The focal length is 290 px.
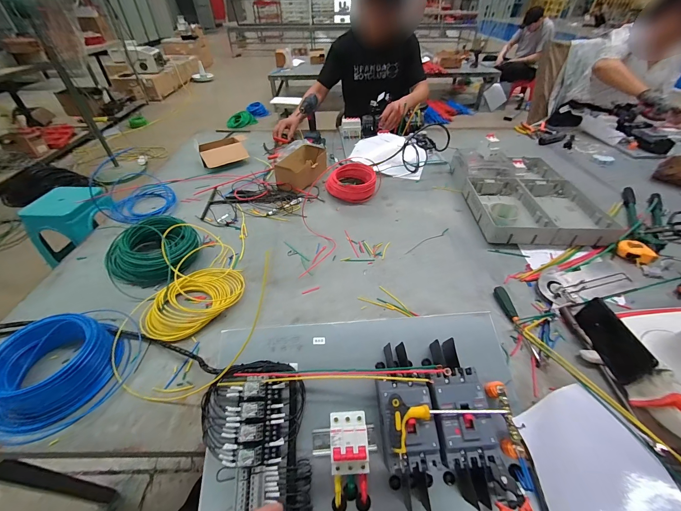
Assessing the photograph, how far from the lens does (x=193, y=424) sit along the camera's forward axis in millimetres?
491

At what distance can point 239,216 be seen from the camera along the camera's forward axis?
0.947 metres

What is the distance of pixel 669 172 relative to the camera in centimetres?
107.0

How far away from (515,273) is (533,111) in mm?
1694

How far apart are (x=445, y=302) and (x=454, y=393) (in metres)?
0.279

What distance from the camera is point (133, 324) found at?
2.034 ft

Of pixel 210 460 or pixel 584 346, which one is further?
pixel 584 346

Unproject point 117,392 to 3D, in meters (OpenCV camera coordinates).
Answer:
(-0.410, 0.251, 0.527)

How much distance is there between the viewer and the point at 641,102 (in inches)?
51.59

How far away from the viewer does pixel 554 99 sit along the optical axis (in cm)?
180.9

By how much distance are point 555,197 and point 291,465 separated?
1108 millimetres

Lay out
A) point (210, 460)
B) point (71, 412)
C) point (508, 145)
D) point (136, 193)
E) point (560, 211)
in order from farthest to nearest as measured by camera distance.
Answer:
point (508, 145) > point (136, 193) > point (560, 211) > point (71, 412) > point (210, 460)

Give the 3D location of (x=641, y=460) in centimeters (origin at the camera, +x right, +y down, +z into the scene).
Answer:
(46.6, 31.8, 44.5)

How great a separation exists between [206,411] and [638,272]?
103.3cm

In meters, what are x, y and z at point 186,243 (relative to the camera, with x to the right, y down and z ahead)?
(-0.422, -0.035, 0.785)

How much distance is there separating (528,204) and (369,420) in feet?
2.785

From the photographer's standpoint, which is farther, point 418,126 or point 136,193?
point 418,126

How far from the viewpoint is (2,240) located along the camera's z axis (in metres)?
1.862

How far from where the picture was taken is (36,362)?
21.97 inches

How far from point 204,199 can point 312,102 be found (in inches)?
24.73

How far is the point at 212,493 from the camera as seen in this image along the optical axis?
0.437 metres

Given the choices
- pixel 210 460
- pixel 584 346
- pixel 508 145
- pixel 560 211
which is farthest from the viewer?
pixel 508 145

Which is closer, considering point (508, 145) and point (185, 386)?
point (185, 386)
